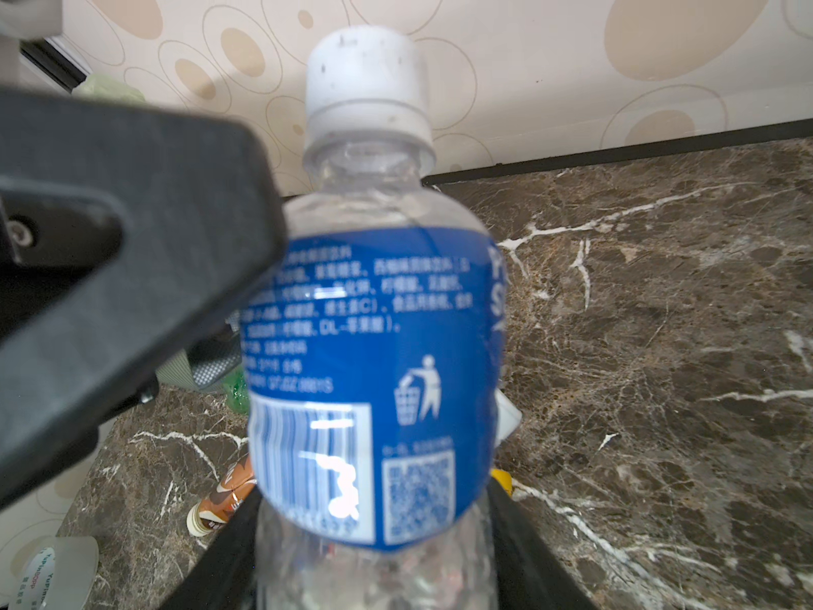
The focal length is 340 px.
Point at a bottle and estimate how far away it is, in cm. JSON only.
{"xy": [373, 329], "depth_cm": 5.4}
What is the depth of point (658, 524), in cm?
22.8
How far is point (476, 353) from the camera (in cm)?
5.9
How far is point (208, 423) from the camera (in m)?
0.474
